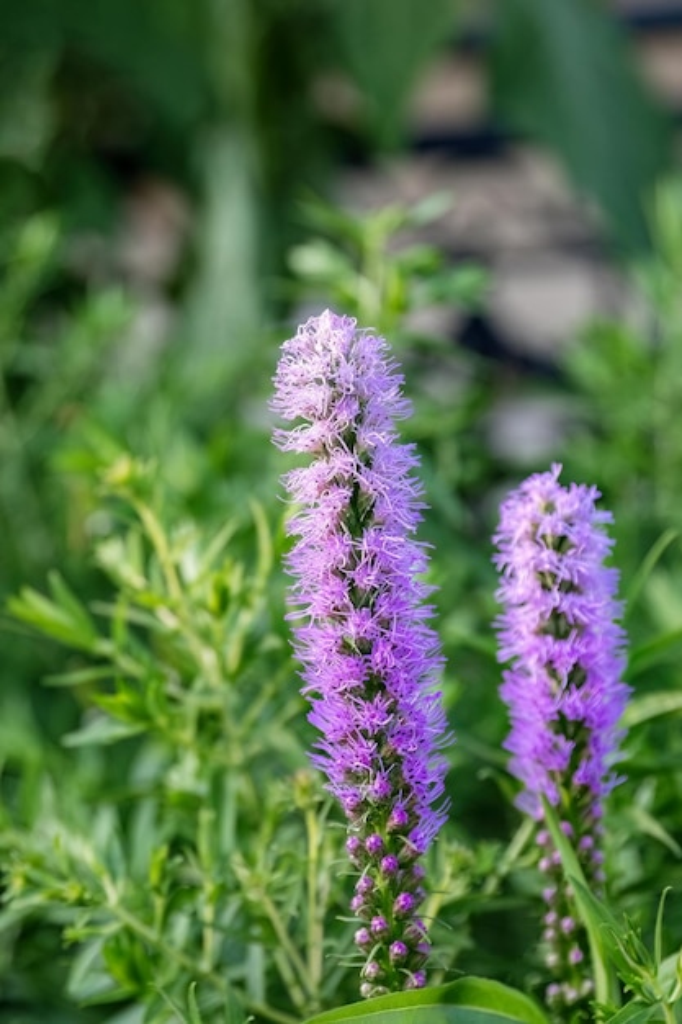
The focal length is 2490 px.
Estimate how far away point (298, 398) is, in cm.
56.0
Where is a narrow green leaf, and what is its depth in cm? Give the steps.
Position in the image: (586, 910)
Endpoints: (543, 797), (615, 1003)
Apparent size = sqrt((615 - 543)^2 + (1003 - 797)^2) = 218 px
Physical size: about 5.1 cm
Depth = focal length * physical size / apparent size = 2490 * 5.1 / 218 = 58.3 cm
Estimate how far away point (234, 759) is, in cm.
70.5
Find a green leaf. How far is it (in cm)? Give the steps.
Position in the image: (102, 732)
Endpoints: (62, 740), (143, 725)
Apparent size = sqrt((143 - 62)^2 + (740 - 725)^2) = 82 px
Physical size: about 2.3 cm
Depth = focal length * physical size / apparent size = 2490 * 2.3 / 82 = 69.8 cm
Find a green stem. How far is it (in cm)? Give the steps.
Position in the image: (314, 903)
Endpoints: (311, 808), (316, 990)
Apparent size = sqrt((316 - 311)^2 + (990 - 808)^2) = 182 px
Physical size: about 4.6 cm
Depth = focal length * physical size / apparent size = 2490 * 4.6 / 182 = 62.9 cm
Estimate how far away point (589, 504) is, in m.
0.602
